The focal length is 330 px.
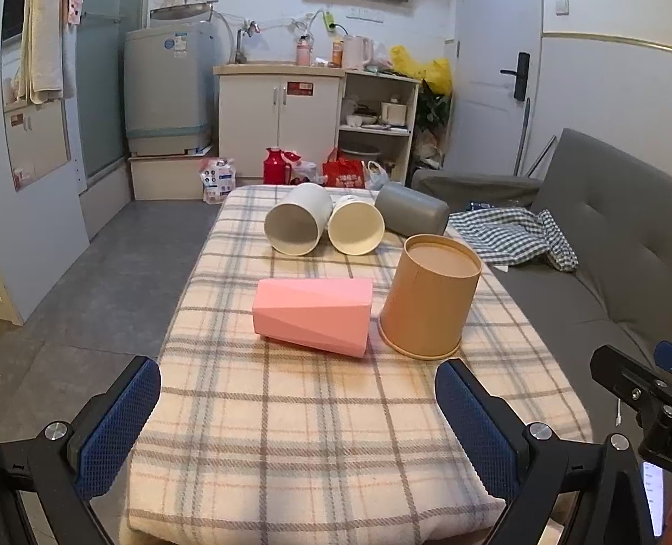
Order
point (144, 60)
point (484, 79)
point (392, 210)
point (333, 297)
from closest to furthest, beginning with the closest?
point (333, 297)
point (392, 210)
point (144, 60)
point (484, 79)

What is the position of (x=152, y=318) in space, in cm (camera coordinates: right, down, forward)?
(-60.4, 15.6, 97.7)

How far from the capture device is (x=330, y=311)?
258 millimetres

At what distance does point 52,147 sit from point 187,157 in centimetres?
86.6

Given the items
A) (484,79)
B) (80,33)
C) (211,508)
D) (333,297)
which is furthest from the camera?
(484,79)

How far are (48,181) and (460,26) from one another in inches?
99.21

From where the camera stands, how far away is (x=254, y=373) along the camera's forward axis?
255mm

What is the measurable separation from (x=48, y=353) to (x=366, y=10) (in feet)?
8.39

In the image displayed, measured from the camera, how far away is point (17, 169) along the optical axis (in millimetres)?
710

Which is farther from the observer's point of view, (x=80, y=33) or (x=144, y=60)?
(x=144, y=60)

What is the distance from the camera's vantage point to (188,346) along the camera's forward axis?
0.27m

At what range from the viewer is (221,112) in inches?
66.53

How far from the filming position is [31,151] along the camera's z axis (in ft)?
2.54

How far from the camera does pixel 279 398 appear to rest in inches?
9.39

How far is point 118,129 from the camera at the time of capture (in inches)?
59.28

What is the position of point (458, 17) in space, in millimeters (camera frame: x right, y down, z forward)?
(909, -1726, 1685)

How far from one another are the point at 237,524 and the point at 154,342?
0.89 m

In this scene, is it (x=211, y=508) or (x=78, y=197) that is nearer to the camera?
(x=211, y=508)

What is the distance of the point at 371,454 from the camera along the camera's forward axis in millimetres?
208

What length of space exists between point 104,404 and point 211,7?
94.92 inches

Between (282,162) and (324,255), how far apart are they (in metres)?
1.31

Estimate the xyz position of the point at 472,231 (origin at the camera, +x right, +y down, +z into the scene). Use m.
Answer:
(0.438, -0.127, 0.997)

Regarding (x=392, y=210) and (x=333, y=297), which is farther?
(x=392, y=210)
